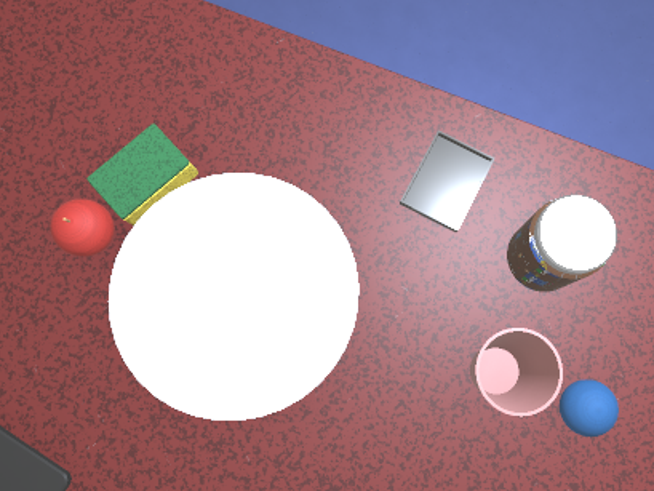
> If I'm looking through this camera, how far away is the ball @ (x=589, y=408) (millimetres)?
About 544 mm.
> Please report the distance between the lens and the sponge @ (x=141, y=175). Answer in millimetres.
Close to 647 mm.
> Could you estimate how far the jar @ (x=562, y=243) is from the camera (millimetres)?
515 mm.
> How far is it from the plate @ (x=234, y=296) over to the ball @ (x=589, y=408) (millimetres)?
It's about 381 mm.
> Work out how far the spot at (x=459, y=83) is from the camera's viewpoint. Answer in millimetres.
The camera is 1537 mm from the spot at (x=459, y=83).
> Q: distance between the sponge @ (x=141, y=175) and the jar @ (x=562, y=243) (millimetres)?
Looks like 432 mm.
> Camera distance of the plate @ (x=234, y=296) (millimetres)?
Roughly 648 mm.
